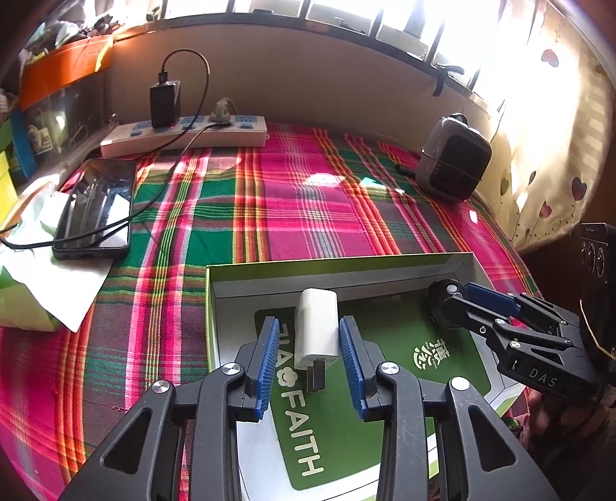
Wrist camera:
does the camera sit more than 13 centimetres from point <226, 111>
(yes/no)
yes

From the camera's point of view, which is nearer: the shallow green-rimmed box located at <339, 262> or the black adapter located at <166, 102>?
shallow green-rimmed box

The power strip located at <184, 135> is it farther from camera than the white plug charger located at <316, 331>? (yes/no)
yes

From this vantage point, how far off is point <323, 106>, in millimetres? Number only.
396

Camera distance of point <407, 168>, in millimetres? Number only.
366

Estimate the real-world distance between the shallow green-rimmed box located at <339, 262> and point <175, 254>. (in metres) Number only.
0.123

